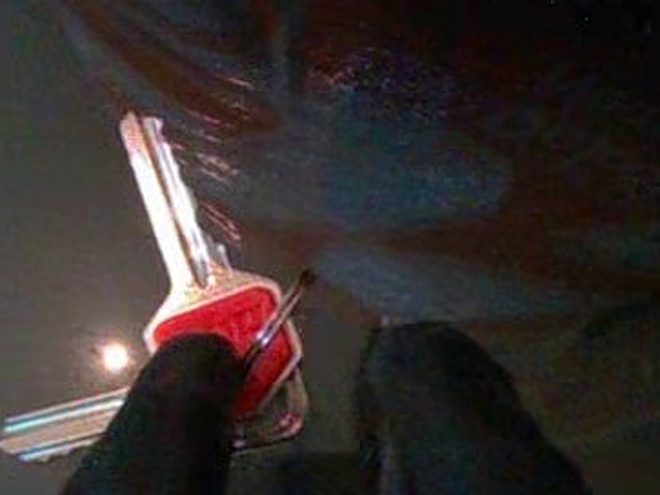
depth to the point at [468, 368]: 8.3 centimetres.
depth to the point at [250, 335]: 11.1 centimetres.
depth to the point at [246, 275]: 12.2 centimetres.
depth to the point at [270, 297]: 11.7 centimetres.
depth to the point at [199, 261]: 12.1 centimetres.
